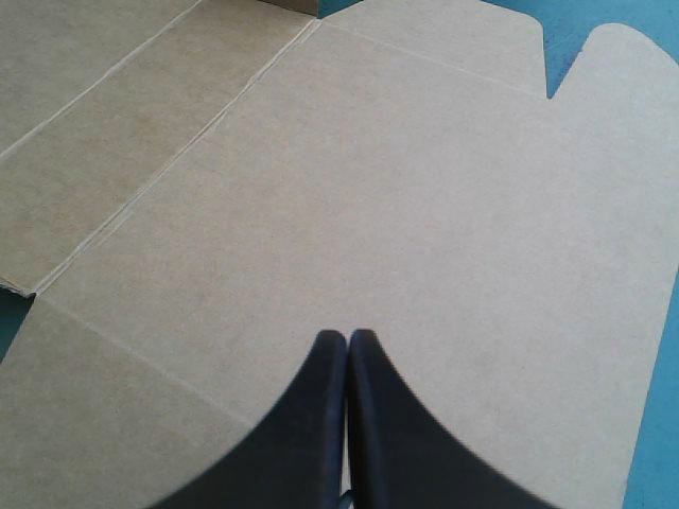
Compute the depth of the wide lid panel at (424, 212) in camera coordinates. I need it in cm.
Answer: 30.8
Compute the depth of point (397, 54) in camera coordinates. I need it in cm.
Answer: 39.1
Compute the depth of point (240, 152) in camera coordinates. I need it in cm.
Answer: 33.0
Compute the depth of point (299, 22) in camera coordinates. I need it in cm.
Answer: 40.9
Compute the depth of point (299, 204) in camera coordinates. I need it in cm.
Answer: 30.8
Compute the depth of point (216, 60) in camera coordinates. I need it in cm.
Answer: 37.9
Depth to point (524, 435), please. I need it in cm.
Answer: 23.9
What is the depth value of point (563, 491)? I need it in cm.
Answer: 22.6
